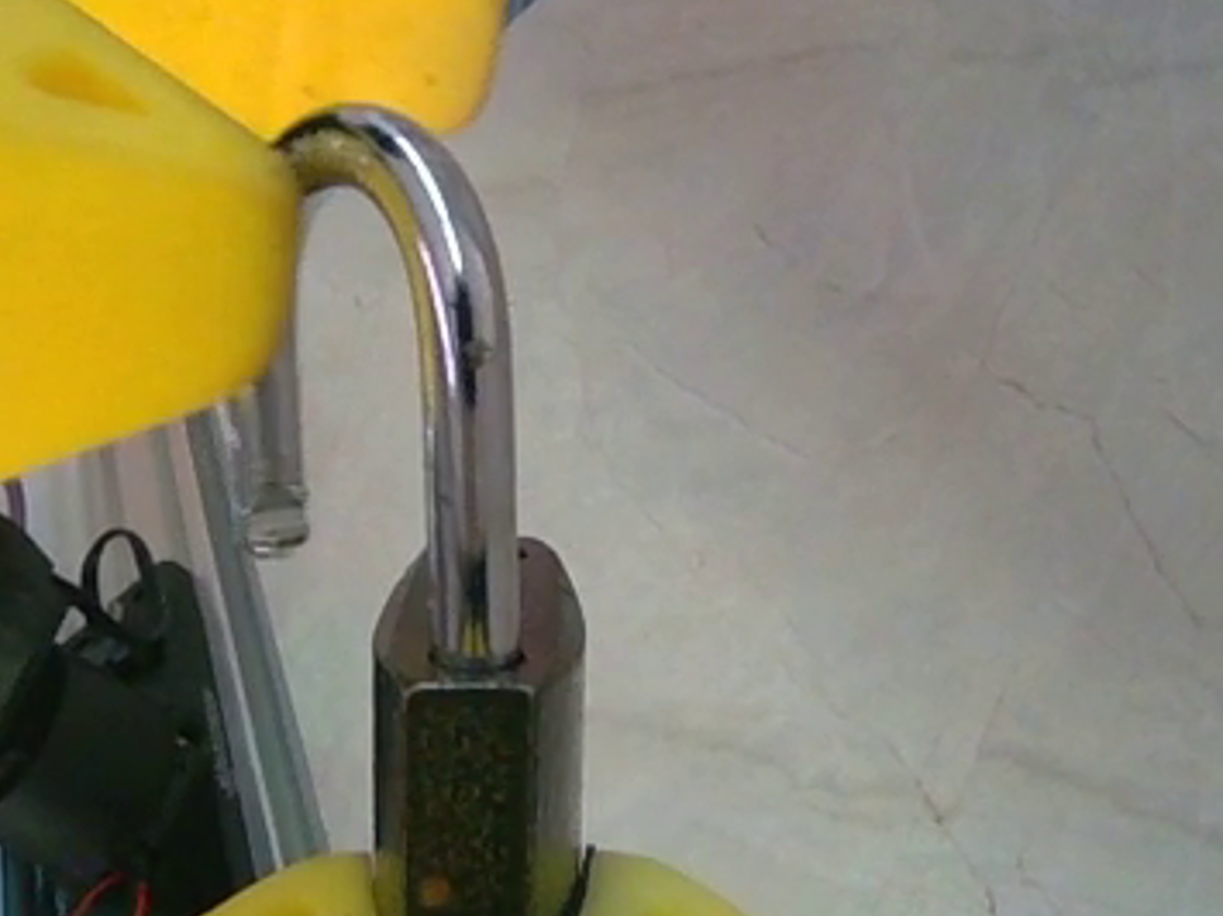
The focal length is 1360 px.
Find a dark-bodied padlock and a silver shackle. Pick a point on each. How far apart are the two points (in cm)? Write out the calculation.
Dark-bodied padlock: pixel (480, 635), depth ≈ 7.3 cm
Silver shackle: pixel (373, 153), depth ≈ 7.7 cm
Difference across the image ≈ 2.7 cm
Depth difference = 7.7 − 7.3 = 0.4 cm
Distance = √(difference across the image² + depth difference²) = √(2.7² + 0.4²) = 2.7 cm
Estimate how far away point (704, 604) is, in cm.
36.2
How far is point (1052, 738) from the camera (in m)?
0.285
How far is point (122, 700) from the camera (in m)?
0.424
